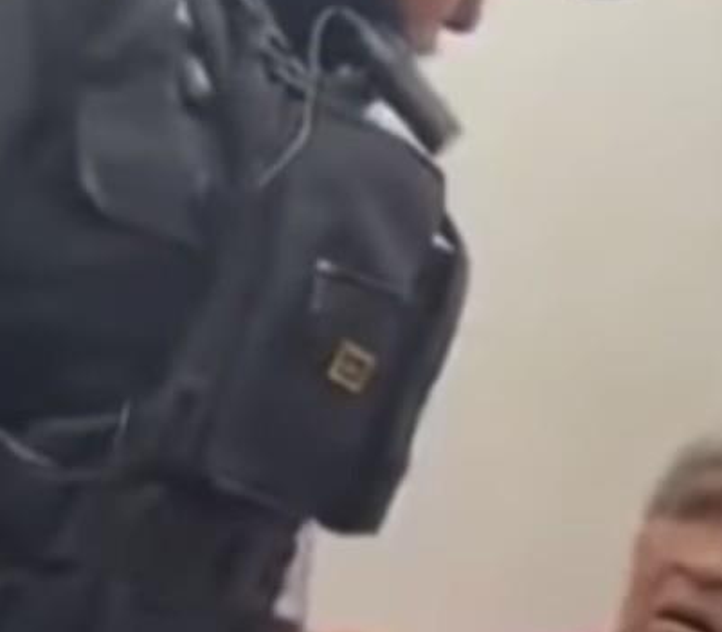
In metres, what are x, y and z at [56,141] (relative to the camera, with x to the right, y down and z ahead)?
(-0.09, -0.05, 0.91)

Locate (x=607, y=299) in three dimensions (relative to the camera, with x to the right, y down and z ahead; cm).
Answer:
(13, -1, 164)

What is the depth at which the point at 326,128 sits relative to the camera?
1013 millimetres

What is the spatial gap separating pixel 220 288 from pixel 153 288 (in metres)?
0.03

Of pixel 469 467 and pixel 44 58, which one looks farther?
pixel 469 467

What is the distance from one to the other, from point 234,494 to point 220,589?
32 mm

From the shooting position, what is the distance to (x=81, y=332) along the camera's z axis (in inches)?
37.4

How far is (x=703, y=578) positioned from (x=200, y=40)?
2.14 feet

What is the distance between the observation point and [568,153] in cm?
163

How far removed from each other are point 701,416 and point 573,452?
70 millimetres

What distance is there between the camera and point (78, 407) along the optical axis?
961 millimetres

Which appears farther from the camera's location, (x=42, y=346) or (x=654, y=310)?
(x=654, y=310)

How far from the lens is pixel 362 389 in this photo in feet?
3.36

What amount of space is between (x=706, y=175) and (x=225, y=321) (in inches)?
27.8

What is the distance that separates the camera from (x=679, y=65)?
5.43 feet

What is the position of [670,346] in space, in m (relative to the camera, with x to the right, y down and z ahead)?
(0.16, 0.02, 1.65)

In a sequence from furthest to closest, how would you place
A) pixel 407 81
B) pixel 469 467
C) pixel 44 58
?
pixel 469 467 > pixel 407 81 > pixel 44 58

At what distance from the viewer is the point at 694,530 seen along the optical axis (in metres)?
1.56

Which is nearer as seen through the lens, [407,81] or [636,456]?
[407,81]

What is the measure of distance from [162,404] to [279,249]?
0.20 ft

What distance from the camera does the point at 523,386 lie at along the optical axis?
1617mm

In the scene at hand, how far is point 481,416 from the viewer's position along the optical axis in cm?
160

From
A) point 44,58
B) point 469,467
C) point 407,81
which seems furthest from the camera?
point 469,467
